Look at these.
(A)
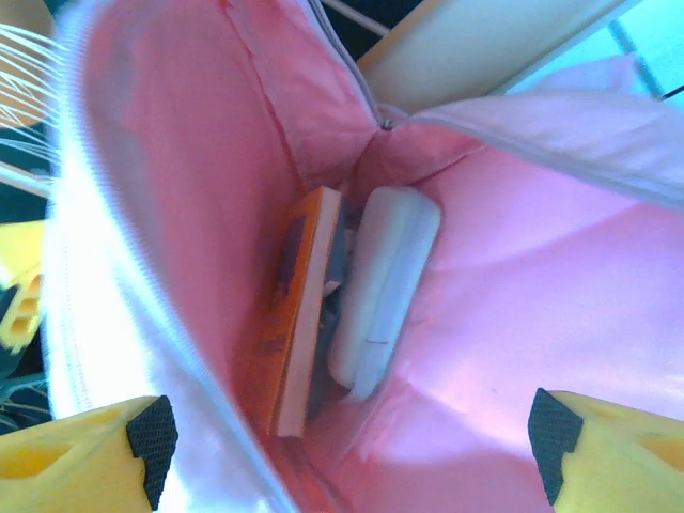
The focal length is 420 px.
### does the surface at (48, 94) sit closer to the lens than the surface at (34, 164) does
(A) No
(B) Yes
(B)

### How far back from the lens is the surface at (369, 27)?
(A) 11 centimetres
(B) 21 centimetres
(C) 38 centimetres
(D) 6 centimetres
(C)

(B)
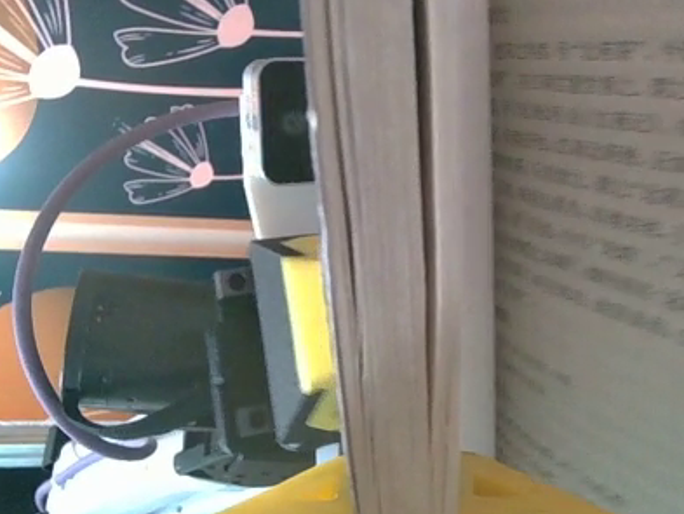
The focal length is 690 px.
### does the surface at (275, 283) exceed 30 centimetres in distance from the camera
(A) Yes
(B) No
(B)

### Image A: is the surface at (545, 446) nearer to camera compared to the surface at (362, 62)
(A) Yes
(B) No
(A)

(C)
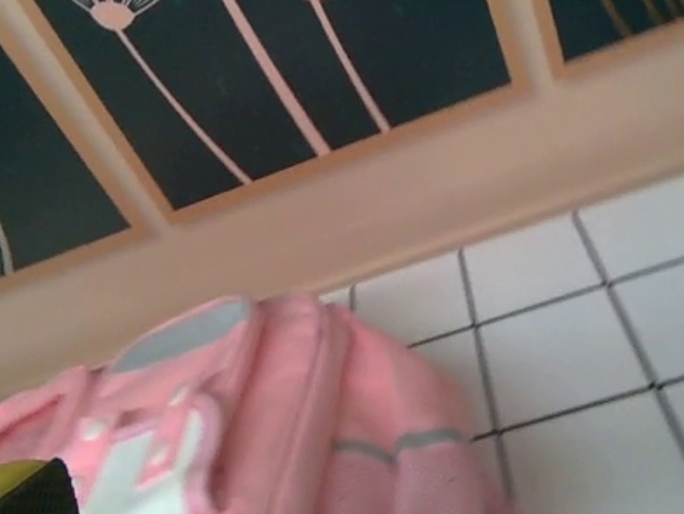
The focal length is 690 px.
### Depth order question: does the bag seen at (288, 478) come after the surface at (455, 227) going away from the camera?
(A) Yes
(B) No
(B)

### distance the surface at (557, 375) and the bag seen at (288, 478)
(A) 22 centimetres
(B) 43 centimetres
(A)

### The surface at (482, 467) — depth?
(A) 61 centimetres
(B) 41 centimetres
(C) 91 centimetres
(B)

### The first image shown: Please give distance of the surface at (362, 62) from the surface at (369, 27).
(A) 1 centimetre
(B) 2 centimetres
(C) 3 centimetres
(C)

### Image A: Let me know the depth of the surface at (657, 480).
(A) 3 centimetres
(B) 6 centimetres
(B)

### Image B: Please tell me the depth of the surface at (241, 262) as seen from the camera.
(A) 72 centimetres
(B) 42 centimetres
(A)

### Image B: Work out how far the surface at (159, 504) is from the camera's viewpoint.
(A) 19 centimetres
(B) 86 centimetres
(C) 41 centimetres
(C)

